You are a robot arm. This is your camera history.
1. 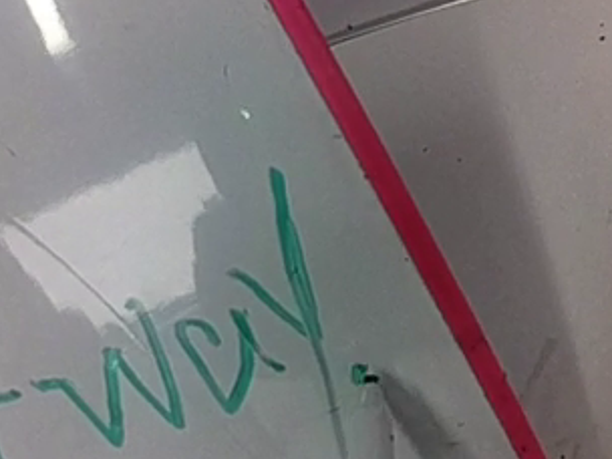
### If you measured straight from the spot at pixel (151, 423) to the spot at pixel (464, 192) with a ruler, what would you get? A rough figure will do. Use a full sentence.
The spot at pixel (151, 423) and the spot at pixel (464, 192) sit about 236 millimeters from each other.

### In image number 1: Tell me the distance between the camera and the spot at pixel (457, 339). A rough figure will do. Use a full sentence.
The spot at pixel (457, 339) is at a depth of 139 millimeters.

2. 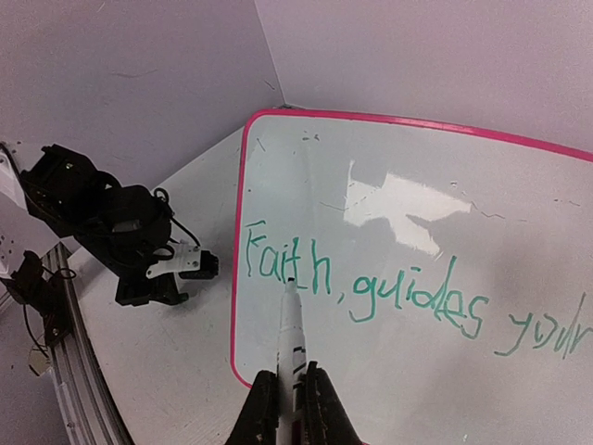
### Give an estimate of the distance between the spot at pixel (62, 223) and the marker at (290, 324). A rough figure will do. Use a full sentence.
Between the spot at pixel (62, 223) and the marker at (290, 324), the distance is 300 millimeters.

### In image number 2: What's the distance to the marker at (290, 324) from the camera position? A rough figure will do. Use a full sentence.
In camera coordinates, the marker at (290, 324) has a depth of 111 millimeters.

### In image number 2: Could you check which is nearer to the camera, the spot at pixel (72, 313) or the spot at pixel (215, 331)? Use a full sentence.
Of the two, the spot at pixel (72, 313) and the spot at pixel (215, 331), the one nearest the camera is the spot at pixel (215, 331).

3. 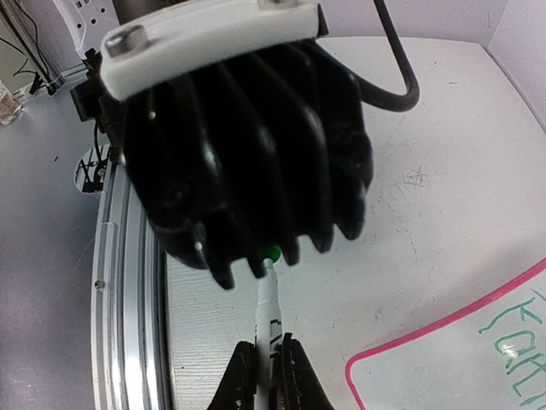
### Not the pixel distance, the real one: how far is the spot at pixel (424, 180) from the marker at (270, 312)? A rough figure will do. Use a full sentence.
The straight-line distance between the spot at pixel (424, 180) and the marker at (270, 312) is 343 millimeters.

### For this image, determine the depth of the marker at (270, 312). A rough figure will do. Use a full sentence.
From the lens, the marker at (270, 312) is about 105 millimeters away.

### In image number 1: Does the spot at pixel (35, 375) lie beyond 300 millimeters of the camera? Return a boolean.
false

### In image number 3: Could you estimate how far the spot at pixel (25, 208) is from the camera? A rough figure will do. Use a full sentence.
The range from the camera to the spot at pixel (25, 208) is 382 millimeters.

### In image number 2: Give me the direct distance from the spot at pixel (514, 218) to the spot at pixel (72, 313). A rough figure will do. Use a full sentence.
The estimated distance from the spot at pixel (72, 313) to the spot at pixel (514, 218) is 681 millimeters.

